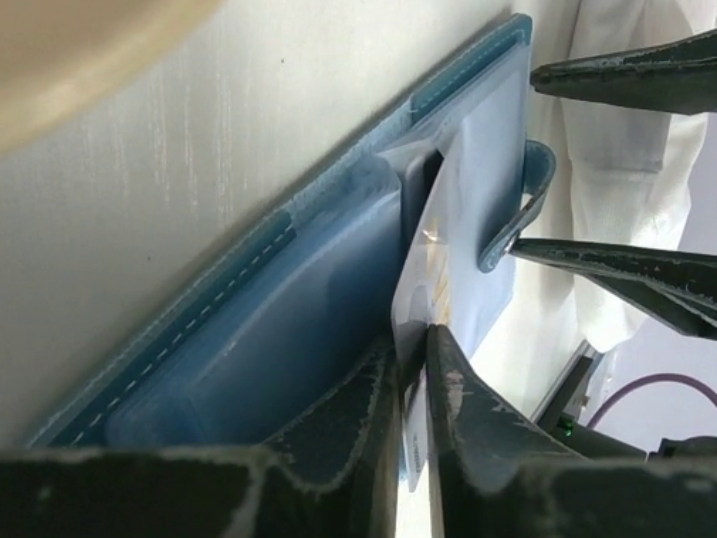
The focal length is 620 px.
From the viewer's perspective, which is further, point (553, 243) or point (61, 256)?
point (553, 243)

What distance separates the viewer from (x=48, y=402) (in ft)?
0.27

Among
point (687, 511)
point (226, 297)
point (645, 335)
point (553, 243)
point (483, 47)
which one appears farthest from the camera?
point (645, 335)

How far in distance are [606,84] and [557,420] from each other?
279 mm

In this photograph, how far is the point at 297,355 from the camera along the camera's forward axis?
107mm

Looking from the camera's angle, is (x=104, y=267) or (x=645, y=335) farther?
(x=645, y=335)

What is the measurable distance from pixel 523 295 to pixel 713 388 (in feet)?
1.58

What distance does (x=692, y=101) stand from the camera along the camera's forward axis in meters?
0.18

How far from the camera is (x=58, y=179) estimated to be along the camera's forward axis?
0.242ft

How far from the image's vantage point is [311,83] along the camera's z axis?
105 millimetres

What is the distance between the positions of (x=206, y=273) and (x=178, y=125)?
2.3cm

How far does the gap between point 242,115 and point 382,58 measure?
39mm

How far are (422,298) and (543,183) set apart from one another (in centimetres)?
6.9

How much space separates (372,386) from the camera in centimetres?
10.3

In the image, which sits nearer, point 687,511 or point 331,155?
point 687,511

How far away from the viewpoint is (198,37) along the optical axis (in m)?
0.08

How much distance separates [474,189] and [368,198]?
53 millimetres

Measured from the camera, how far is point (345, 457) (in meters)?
0.07

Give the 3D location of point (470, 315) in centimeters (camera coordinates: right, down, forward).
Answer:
(3.3, 1.4, 17.8)

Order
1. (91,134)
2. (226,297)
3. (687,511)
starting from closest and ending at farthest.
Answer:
(687,511), (91,134), (226,297)

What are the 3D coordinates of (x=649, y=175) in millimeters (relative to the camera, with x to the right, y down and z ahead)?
(109, -35, 219)

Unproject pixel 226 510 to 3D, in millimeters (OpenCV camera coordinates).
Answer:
(-7, 13, 33)

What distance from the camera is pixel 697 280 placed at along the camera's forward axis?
0.506ft
